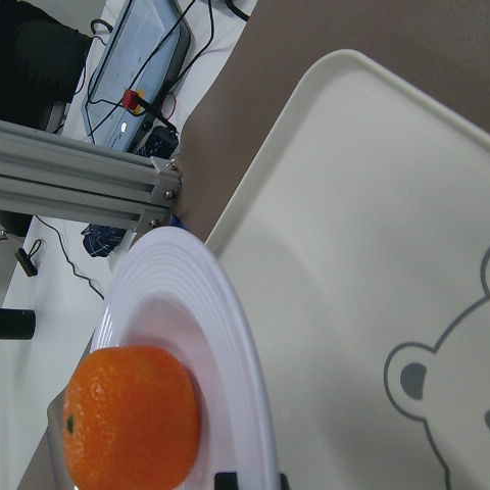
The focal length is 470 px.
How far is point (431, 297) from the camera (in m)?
0.22
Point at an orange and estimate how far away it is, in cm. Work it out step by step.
Position in the image: (130, 410)
Edge pixels: (63, 418), (198, 418)
Size in pixels = 198 − 63 = 135 px
Physical size ≈ 5.6 cm
Depth = focal length × physical size / size in pixels = 470 × 5.6 / 135 = 19.5 cm
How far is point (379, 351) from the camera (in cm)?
24.4
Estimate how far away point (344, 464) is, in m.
0.25
